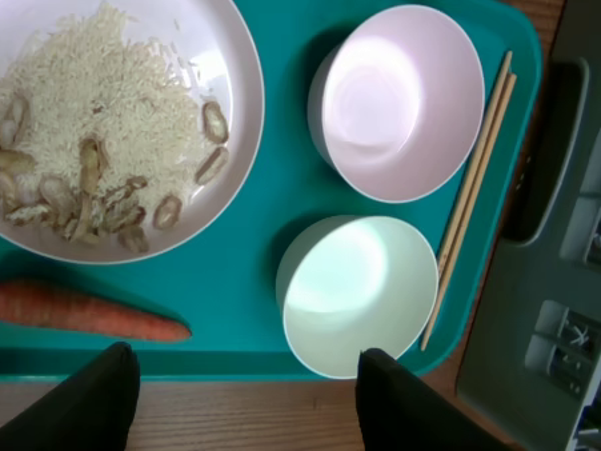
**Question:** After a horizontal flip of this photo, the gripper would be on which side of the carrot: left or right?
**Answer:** left

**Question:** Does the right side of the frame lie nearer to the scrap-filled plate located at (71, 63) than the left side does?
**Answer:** no

